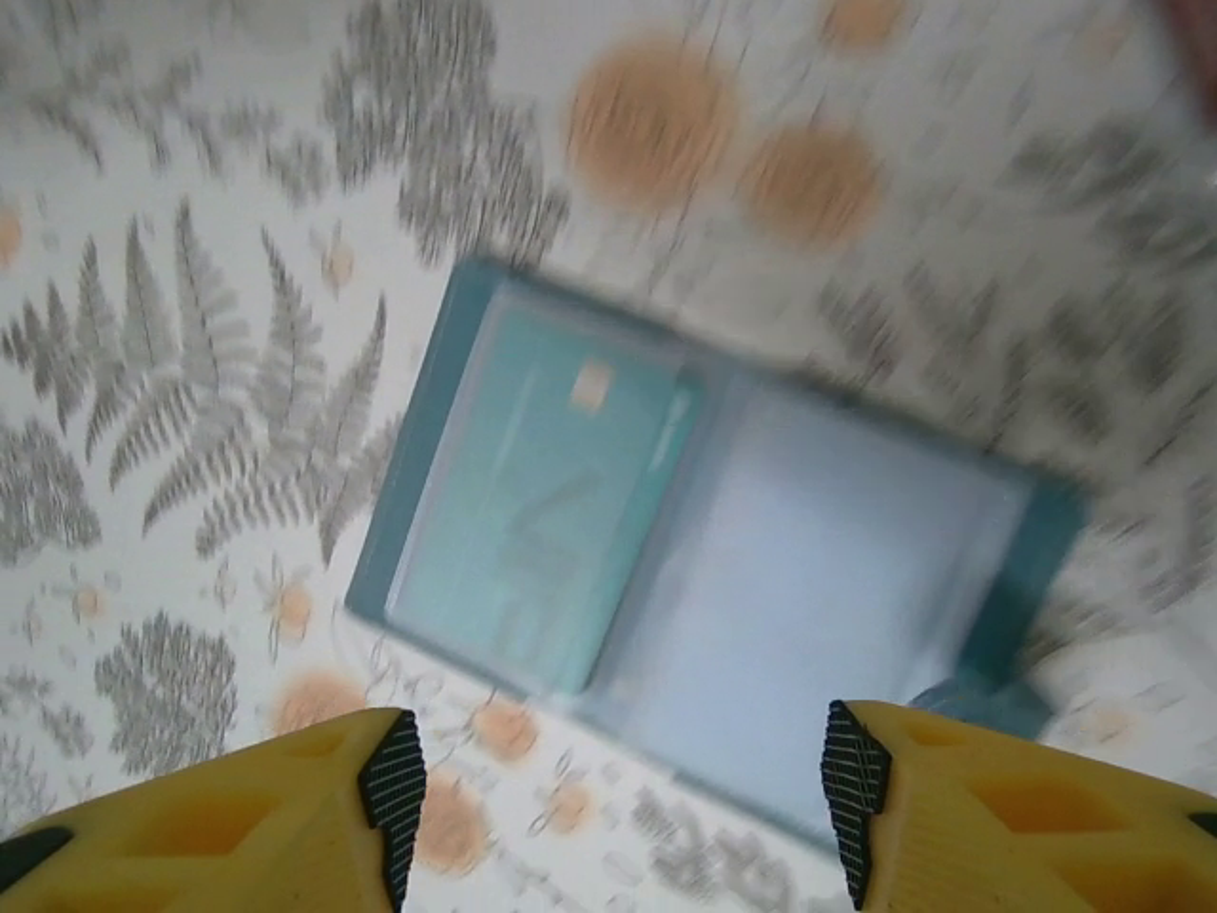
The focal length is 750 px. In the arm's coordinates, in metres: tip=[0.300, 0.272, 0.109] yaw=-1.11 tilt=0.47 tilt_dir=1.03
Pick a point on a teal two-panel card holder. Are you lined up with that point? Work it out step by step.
Teal two-panel card holder: pixel (677, 546)
Spot straight below the gripper: (716, 586)
Error right in the picture ≈ -0.009 m
Error up in the picture ≈ 0.010 m
Picture right, in the arm's axes = (cos(yaw), sin(yaw)) = (cos(-1.11), sin(-1.11)) = (0.445, -0.896)
Picture up, in the arm's axes = (-sin(yaw), cos(yaw)) = (0.896, 0.445)
Move = error right * picture right + error up * picture up = -0.009 * (0.445, -0.896) + 0.010 * (0.896, 0.445) = (0.005, 0.013) m
Target = tip + move = (0.300, 0.272) + (0.005, 0.013) = (0.305, 0.285) m
Length of the move = sqrt(0.005^2 + 0.013^2) = 0.014 m
Lined up (within 0.02 m)? 0.014 < 0.02, so yes
